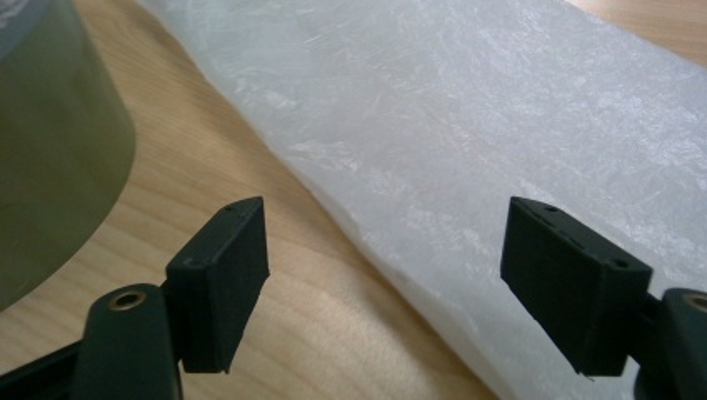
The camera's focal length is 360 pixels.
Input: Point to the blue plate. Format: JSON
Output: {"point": null}
Input: how far is it the plastic bag at <502, 150> to the surface at <27, 159>
(in meters) Format: JSON
Output: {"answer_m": 0.189}
